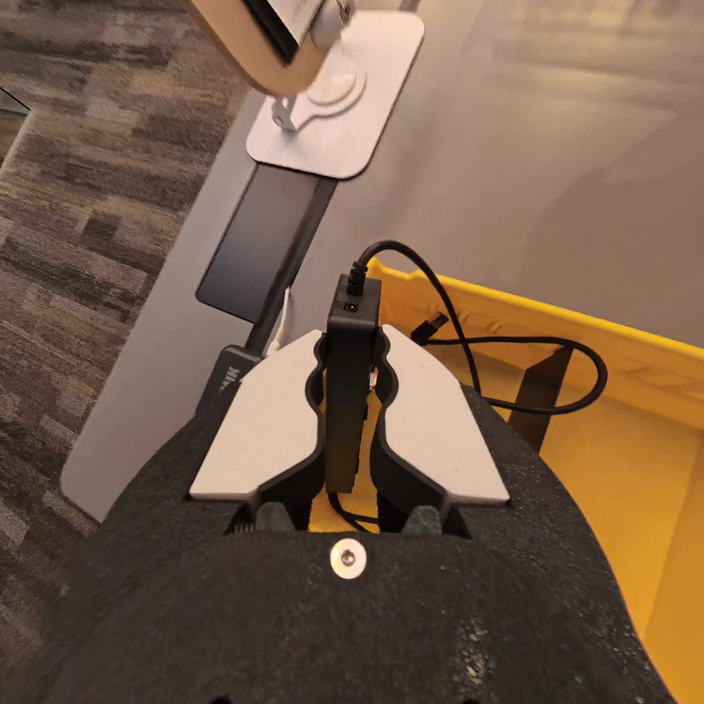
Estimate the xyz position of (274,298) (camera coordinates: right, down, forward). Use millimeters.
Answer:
(-87, -60, 333)

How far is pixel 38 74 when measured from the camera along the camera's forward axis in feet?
5.811

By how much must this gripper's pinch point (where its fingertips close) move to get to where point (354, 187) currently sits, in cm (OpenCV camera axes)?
(0.4, -17.9, 19.2)

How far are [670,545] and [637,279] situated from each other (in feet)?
0.693

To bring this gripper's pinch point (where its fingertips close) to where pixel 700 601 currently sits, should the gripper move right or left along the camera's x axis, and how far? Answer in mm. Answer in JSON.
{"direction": "right", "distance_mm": 225}

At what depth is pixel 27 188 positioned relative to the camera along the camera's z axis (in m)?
1.612

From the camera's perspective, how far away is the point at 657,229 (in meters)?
0.262

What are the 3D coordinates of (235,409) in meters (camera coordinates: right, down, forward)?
(-0.033, 0.016, 0.083)

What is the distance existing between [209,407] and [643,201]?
0.389 meters

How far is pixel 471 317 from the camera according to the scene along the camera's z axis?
0.711 ft

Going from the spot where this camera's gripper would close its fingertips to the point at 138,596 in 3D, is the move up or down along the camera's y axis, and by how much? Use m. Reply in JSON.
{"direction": "down", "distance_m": 0.045}

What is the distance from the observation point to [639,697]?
0.130ft

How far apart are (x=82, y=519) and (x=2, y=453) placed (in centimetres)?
56.4

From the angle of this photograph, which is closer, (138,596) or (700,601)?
(138,596)

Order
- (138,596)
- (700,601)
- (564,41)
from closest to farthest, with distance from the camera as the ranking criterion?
(138,596) < (700,601) < (564,41)

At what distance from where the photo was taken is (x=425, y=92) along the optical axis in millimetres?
338

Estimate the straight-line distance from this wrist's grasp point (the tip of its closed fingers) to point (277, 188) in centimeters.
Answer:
30.0

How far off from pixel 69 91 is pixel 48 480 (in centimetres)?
208.7

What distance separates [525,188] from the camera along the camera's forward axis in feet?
0.965

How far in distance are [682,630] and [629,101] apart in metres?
0.438

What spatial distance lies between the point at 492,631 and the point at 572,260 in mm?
321

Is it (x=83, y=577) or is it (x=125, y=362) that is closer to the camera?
(x=83, y=577)

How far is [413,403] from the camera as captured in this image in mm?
87

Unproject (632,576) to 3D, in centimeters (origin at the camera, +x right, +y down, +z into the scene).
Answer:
(20.9, 16.7, 22.1)

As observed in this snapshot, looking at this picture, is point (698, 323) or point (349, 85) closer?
point (698, 323)

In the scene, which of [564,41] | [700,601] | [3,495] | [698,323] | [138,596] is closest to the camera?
[138,596]

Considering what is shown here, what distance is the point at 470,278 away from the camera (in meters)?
0.290
